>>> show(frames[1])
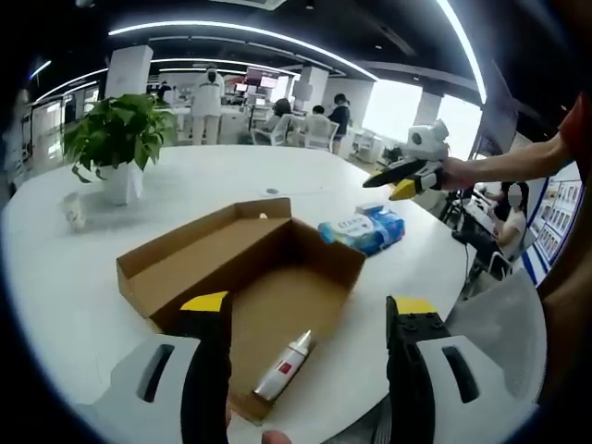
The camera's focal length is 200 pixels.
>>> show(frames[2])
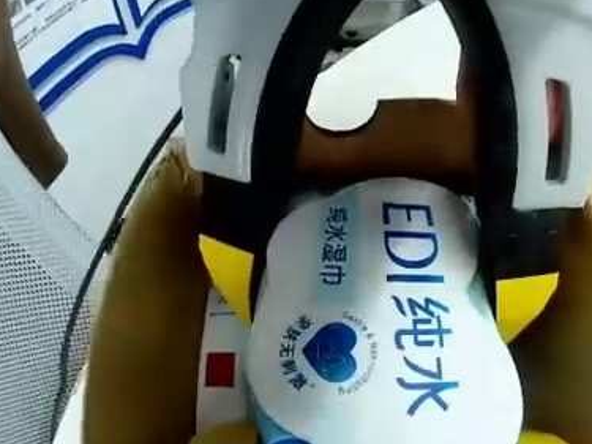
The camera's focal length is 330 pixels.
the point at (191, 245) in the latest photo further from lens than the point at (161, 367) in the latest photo Yes.
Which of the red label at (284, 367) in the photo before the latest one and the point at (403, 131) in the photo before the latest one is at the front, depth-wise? Pretty sure it's the red label at (284, 367) in the photo before the latest one.
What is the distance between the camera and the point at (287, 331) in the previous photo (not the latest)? Maybe 0.25 m.
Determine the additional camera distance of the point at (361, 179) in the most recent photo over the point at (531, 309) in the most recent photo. Roughly 0.06 m farther from the camera.
